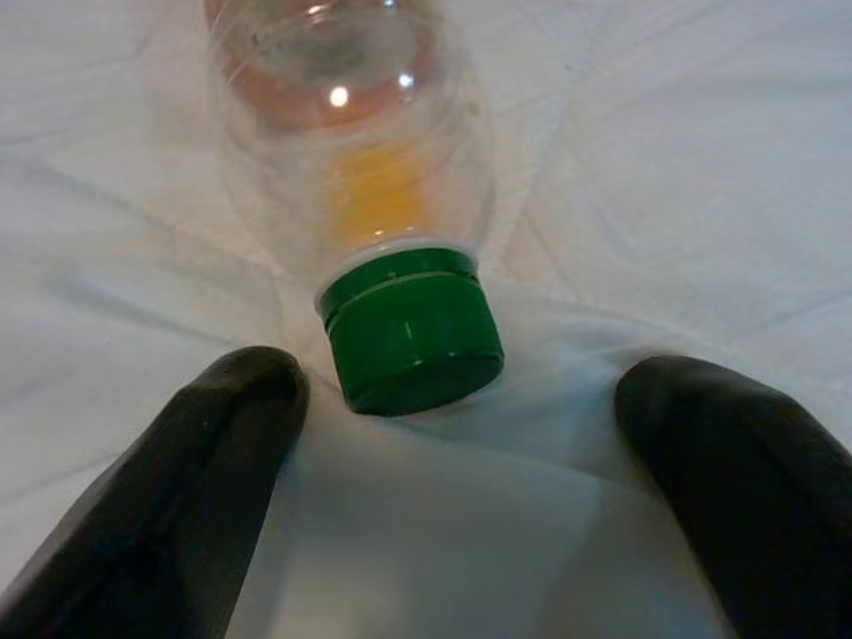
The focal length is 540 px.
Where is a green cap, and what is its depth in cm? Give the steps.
Position in the image: (409, 326)
Edges: (333, 352), (488, 308)
Apparent size = sqrt((488 - 333)**2 + (352 - 308)**2) = 161 px
Real size ~ 2.8 cm
Depth = focal length * real size / apparent size = 540 * 2.8 / 161 = 9.4 cm
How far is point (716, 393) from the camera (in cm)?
7.6
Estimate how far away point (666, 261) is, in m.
0.11
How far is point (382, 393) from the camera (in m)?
0.09
